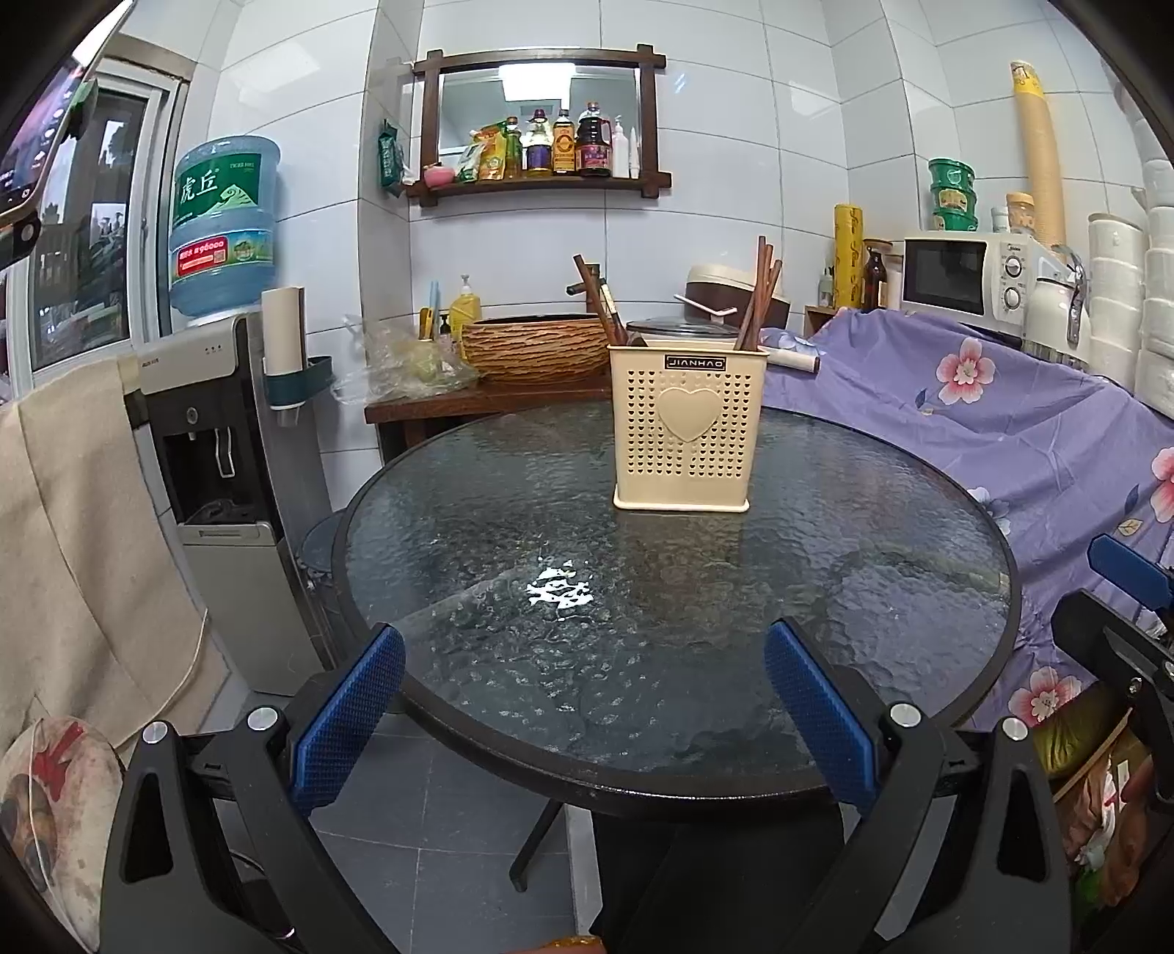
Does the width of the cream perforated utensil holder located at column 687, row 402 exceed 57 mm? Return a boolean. true
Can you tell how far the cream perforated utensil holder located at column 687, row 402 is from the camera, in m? approximately 0.382 m
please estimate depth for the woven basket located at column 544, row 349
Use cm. approximately 92.0 cm
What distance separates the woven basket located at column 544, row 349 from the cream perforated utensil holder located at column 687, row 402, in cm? approximately 60.9 cm
